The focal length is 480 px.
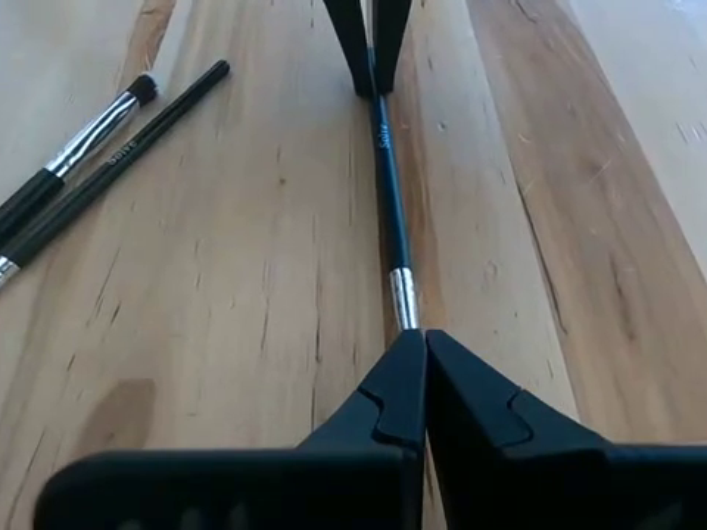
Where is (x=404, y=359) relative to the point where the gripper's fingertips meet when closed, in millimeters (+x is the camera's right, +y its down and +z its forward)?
(-8, -2, -23)

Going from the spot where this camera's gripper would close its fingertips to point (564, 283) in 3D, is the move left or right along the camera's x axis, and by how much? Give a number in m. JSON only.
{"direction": "right", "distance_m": 0.039}

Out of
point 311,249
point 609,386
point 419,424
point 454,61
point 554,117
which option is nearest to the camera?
point 419,424

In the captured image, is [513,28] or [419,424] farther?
[513,28]

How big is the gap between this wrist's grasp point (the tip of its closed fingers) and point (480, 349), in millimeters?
17

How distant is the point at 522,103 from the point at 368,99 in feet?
0.180

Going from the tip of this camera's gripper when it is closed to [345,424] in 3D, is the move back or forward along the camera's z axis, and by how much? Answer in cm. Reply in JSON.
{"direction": "back", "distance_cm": 4.5}

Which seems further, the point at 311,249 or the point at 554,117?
the point at 554,117

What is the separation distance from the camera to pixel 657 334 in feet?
0.374

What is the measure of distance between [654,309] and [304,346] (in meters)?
0.091

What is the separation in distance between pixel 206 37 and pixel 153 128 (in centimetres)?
6.2

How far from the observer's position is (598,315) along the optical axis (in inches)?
4.67

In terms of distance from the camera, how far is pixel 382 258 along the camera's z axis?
135 mm

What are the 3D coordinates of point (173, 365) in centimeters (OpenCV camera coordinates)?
(-4.5, 2.5, 12.3)

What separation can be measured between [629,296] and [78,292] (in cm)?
15.1

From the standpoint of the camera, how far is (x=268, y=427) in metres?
0.112

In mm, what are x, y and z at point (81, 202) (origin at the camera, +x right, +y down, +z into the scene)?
(-85, -20, 155)

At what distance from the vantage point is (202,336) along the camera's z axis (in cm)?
12.7

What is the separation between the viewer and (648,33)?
18.4 cm

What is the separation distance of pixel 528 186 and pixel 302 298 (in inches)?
3.03

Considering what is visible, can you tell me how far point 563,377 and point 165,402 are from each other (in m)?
0.096

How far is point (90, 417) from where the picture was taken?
118 mm

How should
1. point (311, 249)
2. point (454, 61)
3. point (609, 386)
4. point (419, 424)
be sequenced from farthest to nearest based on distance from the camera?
point (454, 61)
point (311, 249)
point (609, 386)
point (419, 424)

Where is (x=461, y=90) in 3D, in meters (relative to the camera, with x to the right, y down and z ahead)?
(0.040, -0.064, 0.173)

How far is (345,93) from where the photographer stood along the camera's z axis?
0.178 m

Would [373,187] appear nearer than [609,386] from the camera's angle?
No

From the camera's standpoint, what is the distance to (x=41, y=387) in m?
0.123
